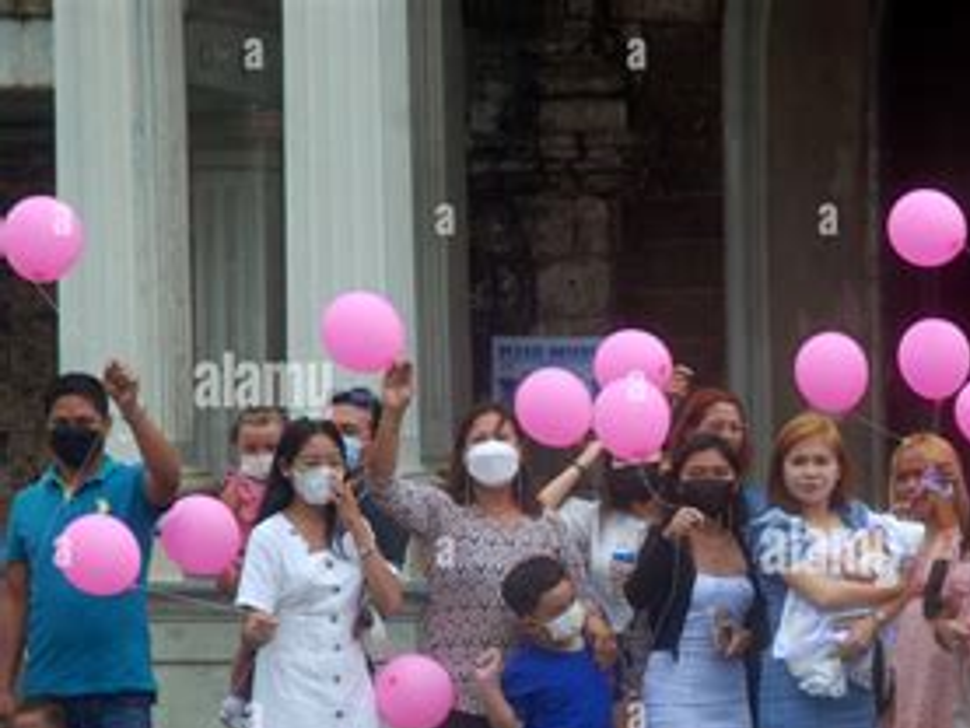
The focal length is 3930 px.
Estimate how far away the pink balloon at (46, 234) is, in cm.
1121.1
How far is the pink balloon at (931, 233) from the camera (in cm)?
1196.9
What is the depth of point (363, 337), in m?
11.320
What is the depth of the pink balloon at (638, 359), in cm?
1193.8
